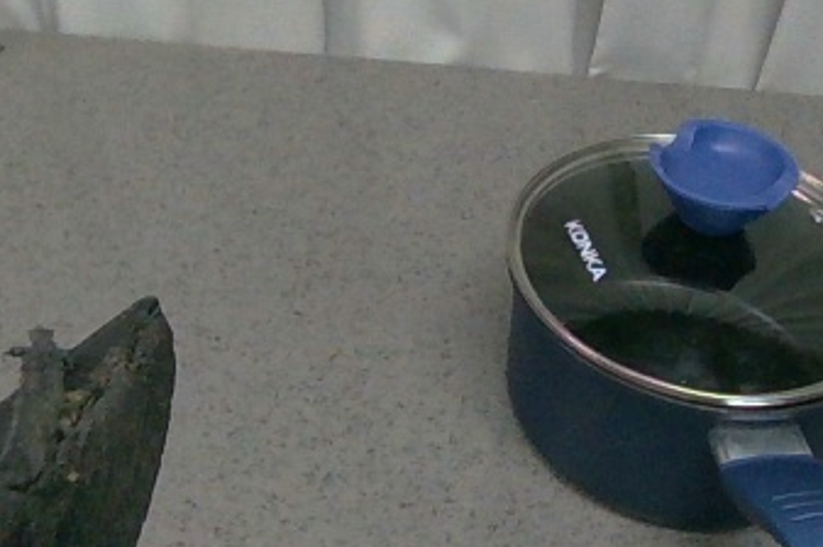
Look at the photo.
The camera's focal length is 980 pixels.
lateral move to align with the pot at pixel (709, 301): 8.1 cm right.
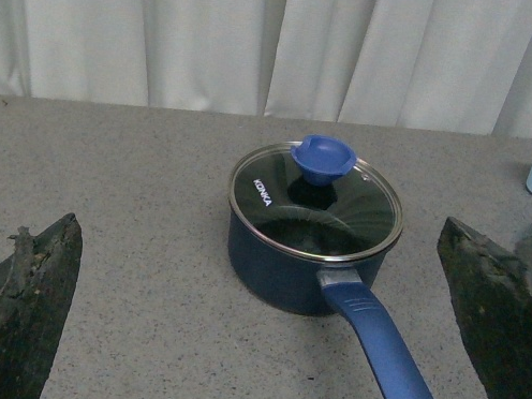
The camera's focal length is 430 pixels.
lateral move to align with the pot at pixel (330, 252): 8.4 cm right.
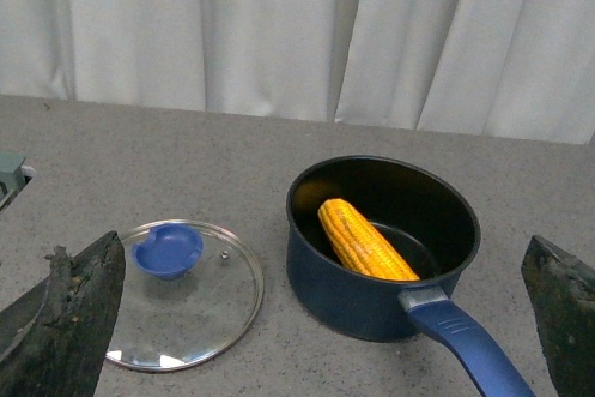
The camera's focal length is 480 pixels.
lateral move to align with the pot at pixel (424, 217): 14.2 cm right.
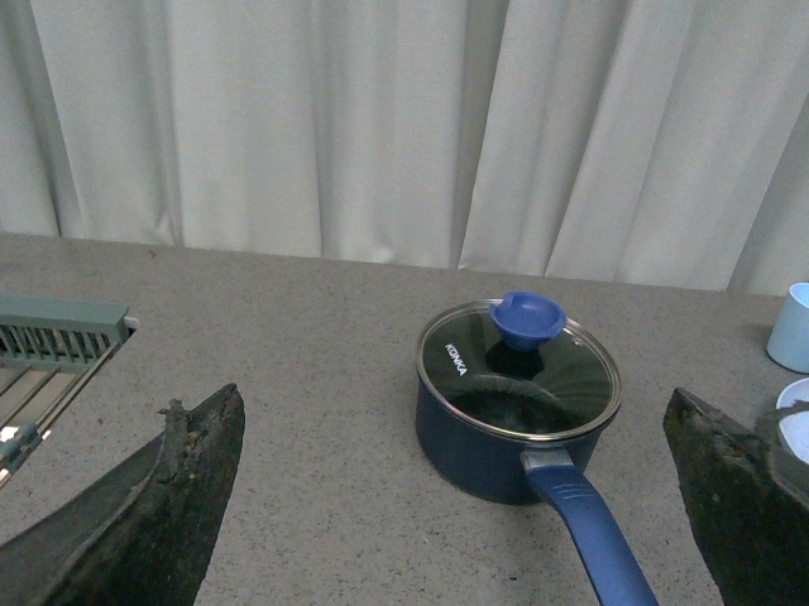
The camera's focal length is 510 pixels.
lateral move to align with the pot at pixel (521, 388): 8.0 cm right.
